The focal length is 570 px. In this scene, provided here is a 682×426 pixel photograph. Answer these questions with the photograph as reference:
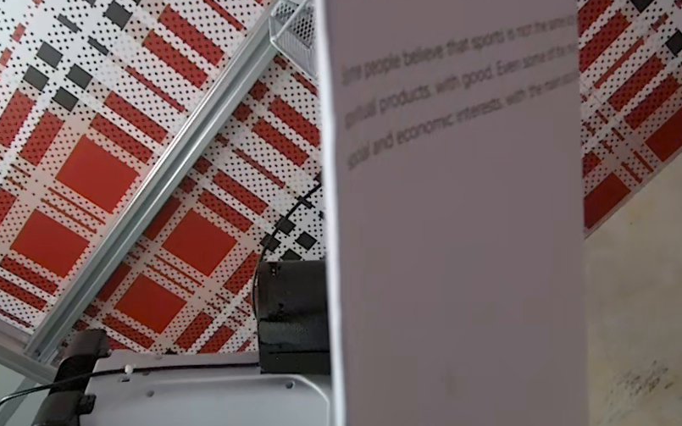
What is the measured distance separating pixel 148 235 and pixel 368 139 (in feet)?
2.203

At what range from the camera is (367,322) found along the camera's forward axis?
0.283ft

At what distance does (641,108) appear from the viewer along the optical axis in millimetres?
669

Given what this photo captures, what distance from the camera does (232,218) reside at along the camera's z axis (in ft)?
2.323

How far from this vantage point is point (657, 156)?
0.698 m

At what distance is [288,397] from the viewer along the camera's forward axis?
1.281 ft

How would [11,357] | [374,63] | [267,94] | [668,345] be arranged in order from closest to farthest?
[374,63] < [668,345] < [267,94] < [11,357]

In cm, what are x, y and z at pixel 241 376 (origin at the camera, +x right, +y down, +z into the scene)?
(-6.9, 10.5, 39.7)

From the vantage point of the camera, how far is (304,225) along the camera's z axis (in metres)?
0.717

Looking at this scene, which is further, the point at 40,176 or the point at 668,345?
the point at 40,176

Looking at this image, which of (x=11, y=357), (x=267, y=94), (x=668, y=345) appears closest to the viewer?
(x=668, y=345)

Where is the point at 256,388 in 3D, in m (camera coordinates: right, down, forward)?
(-0.057, 0.111, 0.391)

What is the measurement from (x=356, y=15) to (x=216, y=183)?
0.622m

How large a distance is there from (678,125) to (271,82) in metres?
0.484

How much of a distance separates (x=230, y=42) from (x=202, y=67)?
0.130ft

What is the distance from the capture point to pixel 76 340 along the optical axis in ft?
1.381

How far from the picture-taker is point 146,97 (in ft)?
2.046

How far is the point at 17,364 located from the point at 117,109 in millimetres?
354

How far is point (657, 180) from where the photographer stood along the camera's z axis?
2.093 ft

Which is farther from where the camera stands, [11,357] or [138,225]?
[11,357]

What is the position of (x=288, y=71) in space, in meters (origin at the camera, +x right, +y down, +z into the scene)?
(-0.057, -0.146, 0.624)

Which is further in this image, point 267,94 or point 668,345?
point 267,94

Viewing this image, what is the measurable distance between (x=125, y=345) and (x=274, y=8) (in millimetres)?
482
